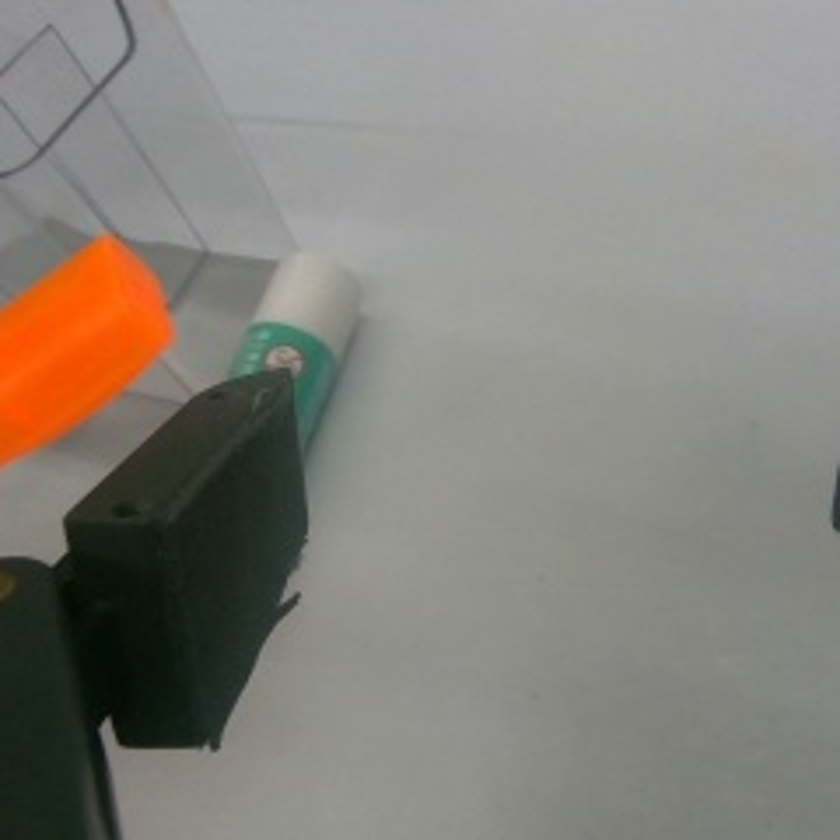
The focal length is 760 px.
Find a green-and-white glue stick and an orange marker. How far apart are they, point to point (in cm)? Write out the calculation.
Green-and-white glue stick: at (302, 323), depth: about 20.0 cm
Orange marker: at (50, 358), depth: about 11.9 cm
Difference across the image: about 2.3 cm
Depth difference = 20.0 - 11.9 = 8.1 cm
Straight-line distance = sqrt(difference across the image^2 + depth difference^2) = sqrt(2.3^2 + 8.1^2) = 8.4 cm
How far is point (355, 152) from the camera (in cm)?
27.5
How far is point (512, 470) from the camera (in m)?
0.19
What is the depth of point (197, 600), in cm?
6.9
